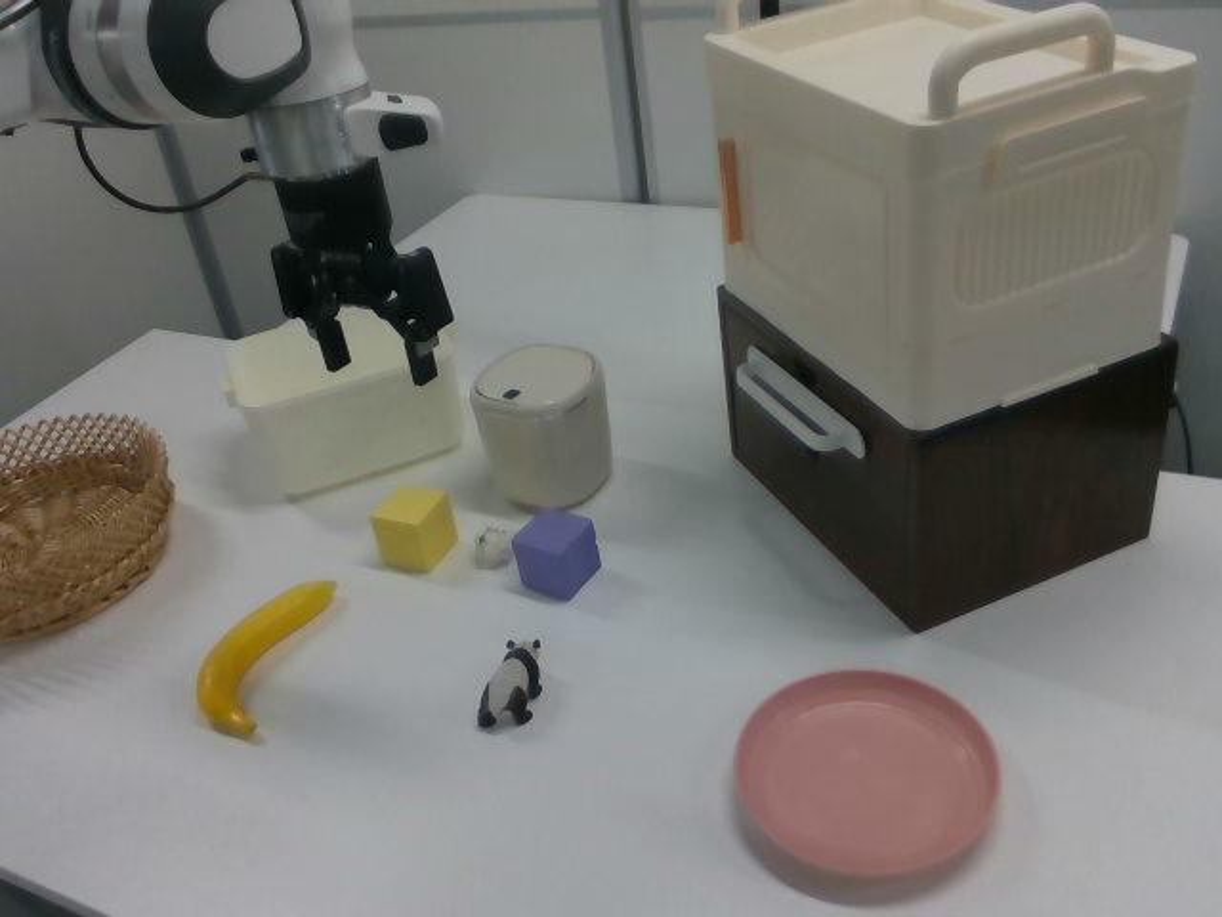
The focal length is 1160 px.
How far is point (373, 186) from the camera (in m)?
0.820
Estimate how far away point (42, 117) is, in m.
0.729
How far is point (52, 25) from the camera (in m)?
0.700
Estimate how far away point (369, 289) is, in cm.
84.2
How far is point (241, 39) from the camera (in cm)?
68.6
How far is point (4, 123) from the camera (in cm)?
70.1
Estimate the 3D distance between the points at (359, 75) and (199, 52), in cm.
14.0
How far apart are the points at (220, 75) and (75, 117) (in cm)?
12.6
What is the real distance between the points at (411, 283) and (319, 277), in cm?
8.4
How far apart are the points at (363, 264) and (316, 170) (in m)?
0.080
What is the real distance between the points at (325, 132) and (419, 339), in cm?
16.0
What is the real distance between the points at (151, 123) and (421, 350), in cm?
23.7
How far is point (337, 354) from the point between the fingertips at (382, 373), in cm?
4.5
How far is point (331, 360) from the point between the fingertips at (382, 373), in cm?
4.6
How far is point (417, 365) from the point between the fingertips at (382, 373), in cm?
5.3
